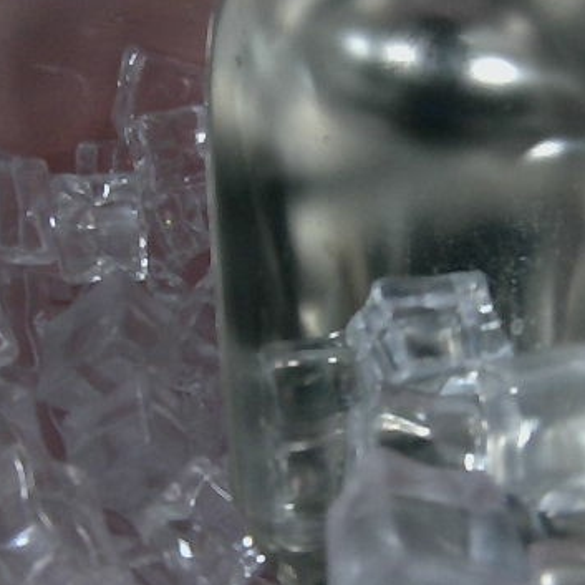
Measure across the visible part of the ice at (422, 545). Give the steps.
Actual span ≈ 2.8 cm
Edge pixels: (327, 530), (524, 562)
Span in pixels = √((524 - 327)² + (562 - 530)²) = 200 px
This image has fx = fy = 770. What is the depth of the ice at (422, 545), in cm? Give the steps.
Depth = focal length × actual span / span in pixels = 770 × 2.8 / 200 = 10.8 cm
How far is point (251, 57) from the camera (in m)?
0.18
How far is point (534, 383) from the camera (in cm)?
13.5
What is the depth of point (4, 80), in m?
0.18
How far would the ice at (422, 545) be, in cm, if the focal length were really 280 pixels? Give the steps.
Depth = focal length × actual span / span in pixels = 280 × 2.8 / 200 = 3.9 cm
